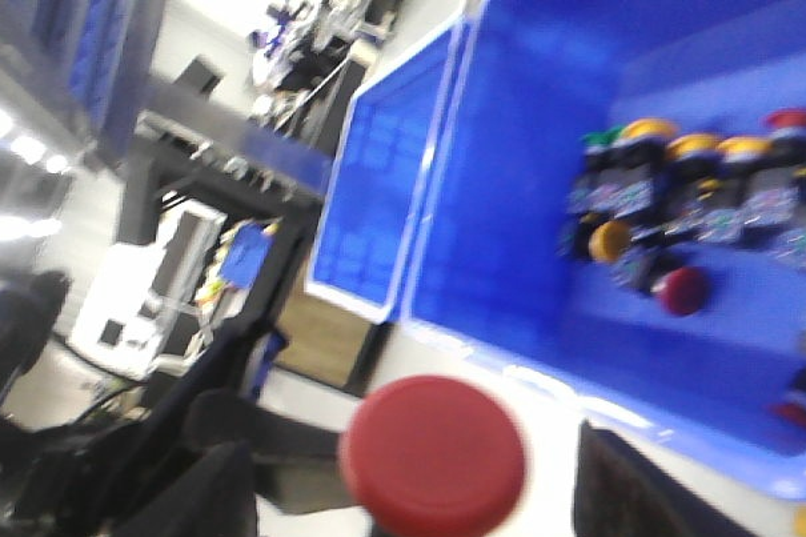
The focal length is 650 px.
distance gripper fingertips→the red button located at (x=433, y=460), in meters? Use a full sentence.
The gap between the jaw tips and the red button located at (x=433, y=460) is about 0.007 meters.
